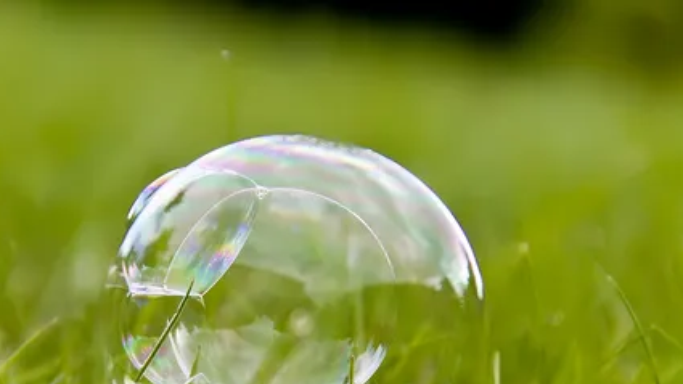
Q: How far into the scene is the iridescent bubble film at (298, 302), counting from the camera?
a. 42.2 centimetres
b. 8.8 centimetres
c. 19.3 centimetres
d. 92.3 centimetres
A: a
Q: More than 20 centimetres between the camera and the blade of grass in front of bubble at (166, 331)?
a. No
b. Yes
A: b
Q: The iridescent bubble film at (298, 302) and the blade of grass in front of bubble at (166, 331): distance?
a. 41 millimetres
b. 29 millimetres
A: b
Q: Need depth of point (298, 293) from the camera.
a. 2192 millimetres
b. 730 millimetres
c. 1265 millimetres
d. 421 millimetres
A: d
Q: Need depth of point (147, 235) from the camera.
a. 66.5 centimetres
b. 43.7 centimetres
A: b
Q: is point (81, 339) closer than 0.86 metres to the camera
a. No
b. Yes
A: b
